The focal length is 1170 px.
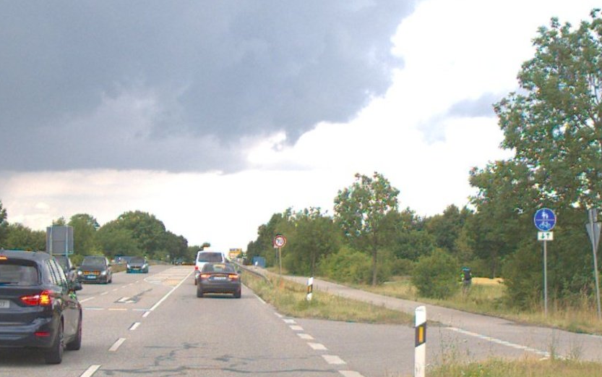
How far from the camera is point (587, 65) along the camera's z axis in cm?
3767

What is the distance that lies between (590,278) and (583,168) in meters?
2.99

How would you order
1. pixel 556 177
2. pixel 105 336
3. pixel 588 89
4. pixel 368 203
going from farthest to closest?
pixel 368 203
pixel 588 89
pixel 556 177
pixel 105 336

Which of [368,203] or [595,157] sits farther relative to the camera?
[368,203]

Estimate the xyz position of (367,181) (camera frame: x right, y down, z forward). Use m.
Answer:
(3.93, -0.40, 69.90)

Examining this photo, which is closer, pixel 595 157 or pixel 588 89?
pixel 595 157

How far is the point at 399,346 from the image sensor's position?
21.7 meters

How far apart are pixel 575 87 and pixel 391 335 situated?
449 inches

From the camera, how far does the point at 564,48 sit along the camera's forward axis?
3525 cm

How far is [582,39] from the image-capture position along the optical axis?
34.8m

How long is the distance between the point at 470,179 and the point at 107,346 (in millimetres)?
18679

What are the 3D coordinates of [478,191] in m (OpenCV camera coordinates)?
(5.39, 0.09, 35.99)

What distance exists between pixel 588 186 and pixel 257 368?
1886 centimetres

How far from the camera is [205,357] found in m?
18.5

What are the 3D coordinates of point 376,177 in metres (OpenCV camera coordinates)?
(4.47, -0.61, 69.93)

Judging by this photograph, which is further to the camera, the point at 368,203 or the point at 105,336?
the point at 368,203

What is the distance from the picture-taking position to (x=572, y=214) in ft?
117

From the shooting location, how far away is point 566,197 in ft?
108

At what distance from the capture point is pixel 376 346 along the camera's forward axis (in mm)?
21779

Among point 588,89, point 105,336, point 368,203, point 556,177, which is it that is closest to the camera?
point 105,336

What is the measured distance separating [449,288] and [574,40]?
57.5ft

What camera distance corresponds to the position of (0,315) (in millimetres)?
16493

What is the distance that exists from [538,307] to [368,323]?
861 cm
